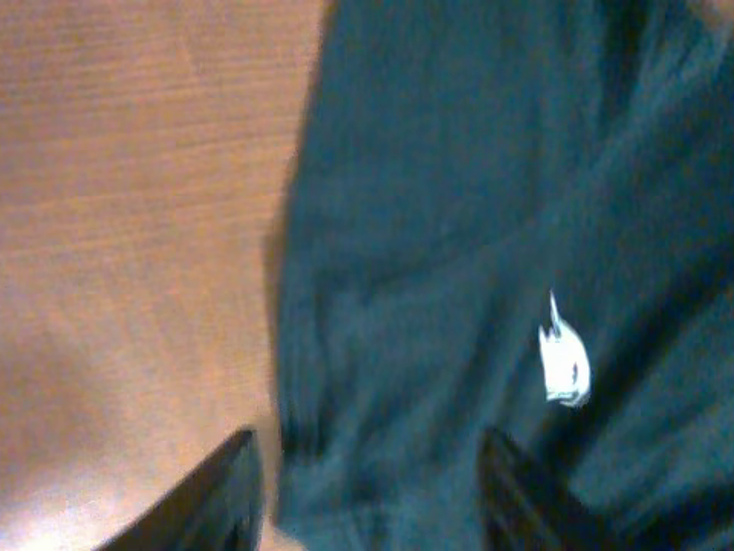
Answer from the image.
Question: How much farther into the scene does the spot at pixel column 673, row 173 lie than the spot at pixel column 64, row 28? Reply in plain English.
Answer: Estimated 6.8 cm.

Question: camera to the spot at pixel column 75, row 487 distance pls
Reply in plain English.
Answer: Depth: 17.9 cm.

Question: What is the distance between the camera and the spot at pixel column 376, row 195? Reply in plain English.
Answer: 18.7 cm from the camera.

